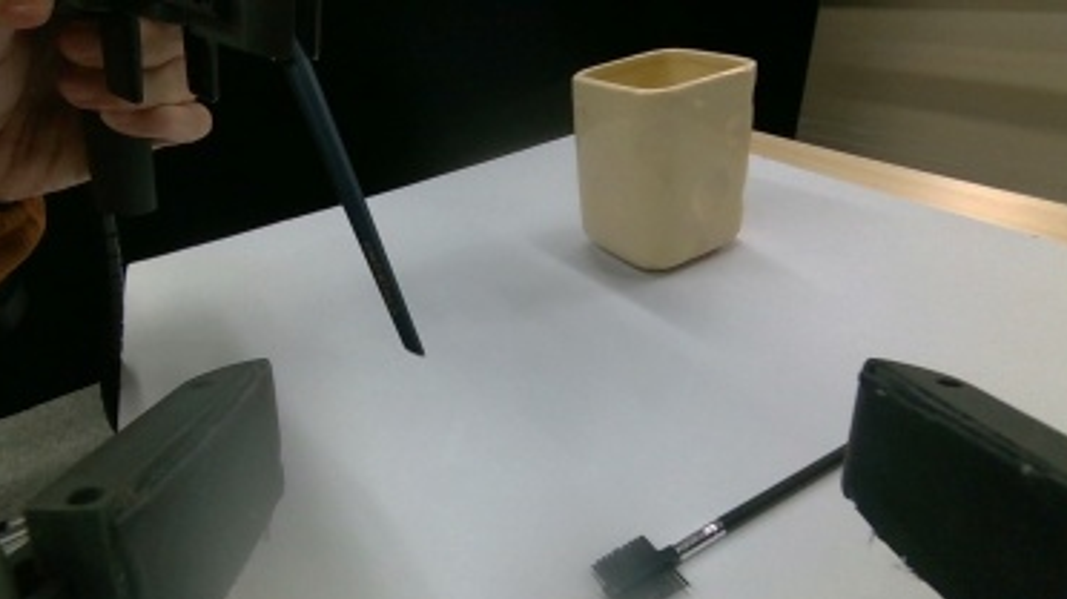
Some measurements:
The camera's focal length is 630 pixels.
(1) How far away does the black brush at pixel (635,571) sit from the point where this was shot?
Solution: approximately 0.212 m
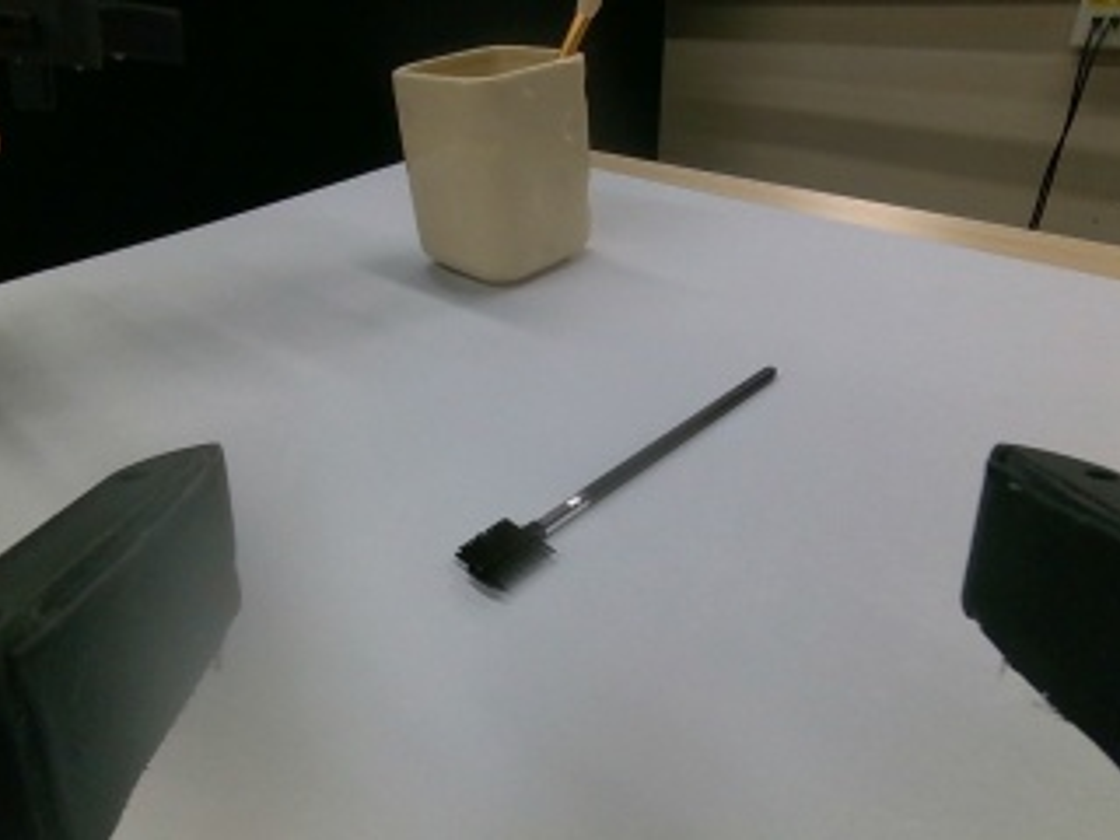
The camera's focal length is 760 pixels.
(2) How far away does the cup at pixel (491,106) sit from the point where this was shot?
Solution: approximately 0.365 m
